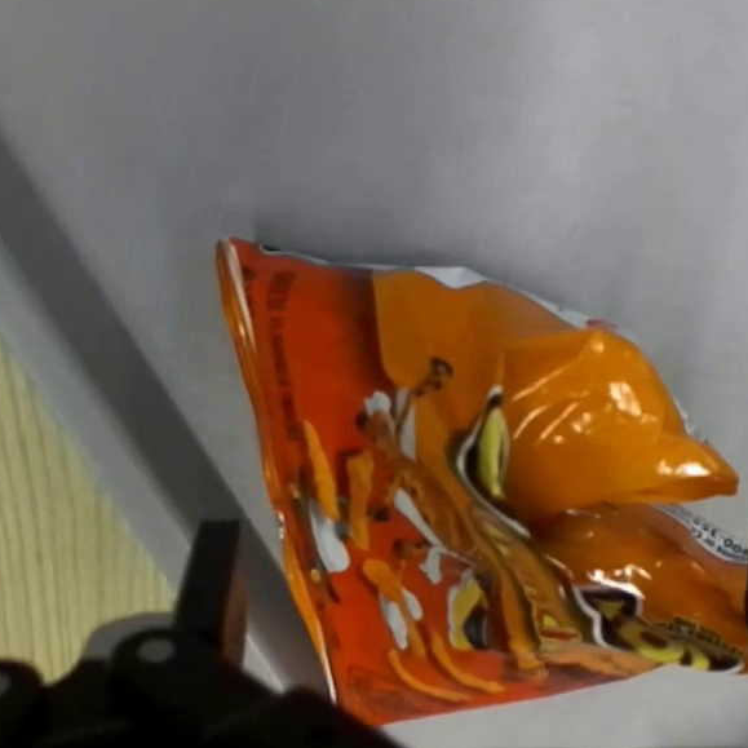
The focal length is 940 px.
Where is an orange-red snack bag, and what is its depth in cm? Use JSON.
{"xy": [441, 508], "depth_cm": 17.4}
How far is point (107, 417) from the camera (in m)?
0.21
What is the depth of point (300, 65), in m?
0.20
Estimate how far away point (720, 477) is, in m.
0.17
